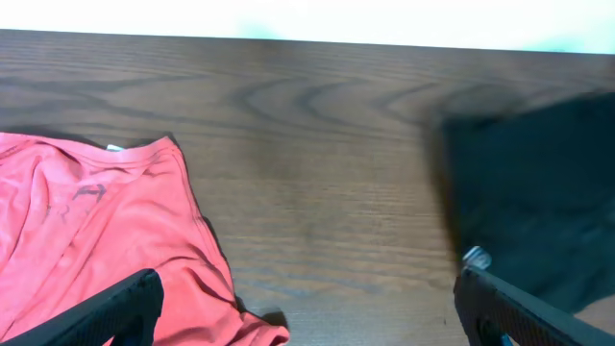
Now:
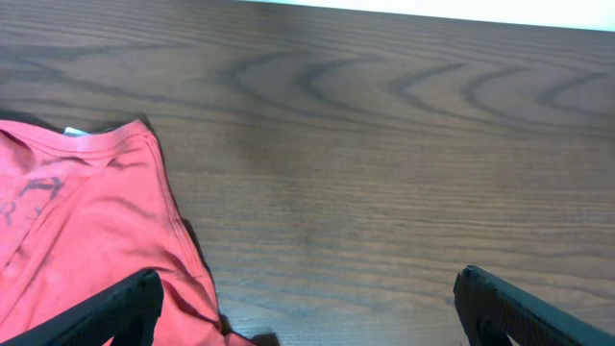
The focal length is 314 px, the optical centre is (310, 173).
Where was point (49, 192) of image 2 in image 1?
[95, 197]
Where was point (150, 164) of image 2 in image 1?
[176, 173]
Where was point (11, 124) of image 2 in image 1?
[65, 143]
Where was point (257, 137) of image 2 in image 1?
[263, 149]
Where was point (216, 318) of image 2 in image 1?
[233, 299]
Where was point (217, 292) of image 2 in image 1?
[233, 278]
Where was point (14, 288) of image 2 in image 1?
[68, 275]
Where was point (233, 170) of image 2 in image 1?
[244, 176]
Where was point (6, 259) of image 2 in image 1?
[61, 252]
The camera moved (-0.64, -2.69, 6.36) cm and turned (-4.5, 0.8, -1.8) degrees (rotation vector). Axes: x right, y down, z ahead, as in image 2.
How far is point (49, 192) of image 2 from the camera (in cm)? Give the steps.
Match in image 1: (95, 197)
Lens distortion: small
Corrected for the turn = (95, 197) rotated by (4.5, -0.8, 1.8) degrees = (89, 166)
Shift in x = 89 - 49 = 40 px
Pixels from centre = 89 - 310 = -221 px
Depth = (focal length · move right - pixels from centre · move ahead) / shift = (314 · (-0.64) - (-221) · 6.36) / 40 = (-200.96 - (-1405.56)) / 40 = 1204.6 / 40 = 30.1 cm
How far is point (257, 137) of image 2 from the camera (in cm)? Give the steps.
Match in image 1: (263, 149)
Lens distortion: small
Corrected for the turn = (263, 149) rotated by (4.5, -0.8, 1.8) degrees = (259, 122)
Shift in y = 122 - 137 = -15 px
Pixels from centre = 122 - 173 = -51 px
Depth = (focal length · move down - pixels from centre · move ahead) / shift = (314 · (-2.69) - (-51) · 6.36) / (-15) = (-844.66 - (-324.36)) / (-15) = -520.3 / (-15) = 34.7 cm
